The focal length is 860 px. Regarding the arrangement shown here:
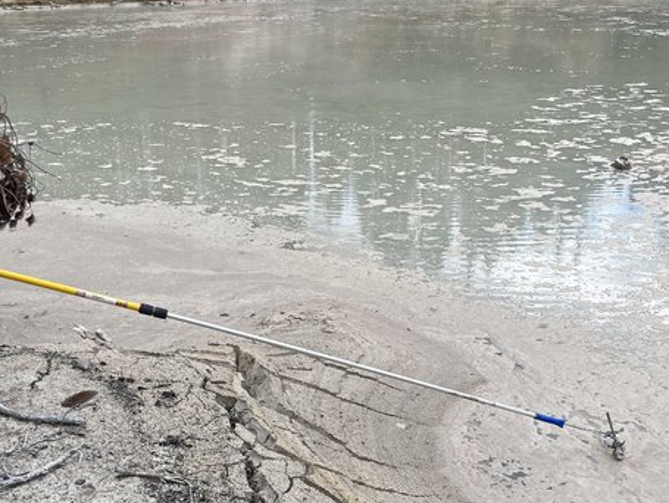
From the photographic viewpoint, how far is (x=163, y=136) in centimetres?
1057

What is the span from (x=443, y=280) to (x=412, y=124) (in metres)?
5.41

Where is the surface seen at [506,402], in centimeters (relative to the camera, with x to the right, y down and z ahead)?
(92, 81, 462)

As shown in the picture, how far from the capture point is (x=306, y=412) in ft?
14.3

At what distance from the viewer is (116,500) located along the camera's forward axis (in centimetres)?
307

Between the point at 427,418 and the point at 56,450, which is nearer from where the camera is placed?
the point at 56,450

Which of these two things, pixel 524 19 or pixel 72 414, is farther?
pixel 524 19

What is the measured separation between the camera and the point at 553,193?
26.8 feet

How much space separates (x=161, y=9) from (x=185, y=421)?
36.5 metres

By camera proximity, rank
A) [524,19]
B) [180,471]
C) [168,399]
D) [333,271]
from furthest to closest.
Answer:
[524,19], [333,271], [168,399], [180,471]

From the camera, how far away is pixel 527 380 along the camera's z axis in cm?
484

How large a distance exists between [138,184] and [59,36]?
1749 centimetres

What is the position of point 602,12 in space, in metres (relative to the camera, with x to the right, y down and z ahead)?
(9.42, -8.40, 31.93)

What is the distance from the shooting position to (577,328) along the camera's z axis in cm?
543

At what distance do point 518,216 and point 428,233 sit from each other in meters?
0.89

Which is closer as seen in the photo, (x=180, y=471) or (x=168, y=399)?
(x=180, y=471)

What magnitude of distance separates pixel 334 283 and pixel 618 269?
206 cm

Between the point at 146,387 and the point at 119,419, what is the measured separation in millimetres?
373

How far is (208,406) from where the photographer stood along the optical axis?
394 centimetres

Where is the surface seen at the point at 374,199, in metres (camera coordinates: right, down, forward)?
(0.36, -0.47, 8.00)

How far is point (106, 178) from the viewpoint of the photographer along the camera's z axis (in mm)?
8687

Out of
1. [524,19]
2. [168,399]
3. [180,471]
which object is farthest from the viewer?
[524,19]

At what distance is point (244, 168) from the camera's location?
29.9 ft
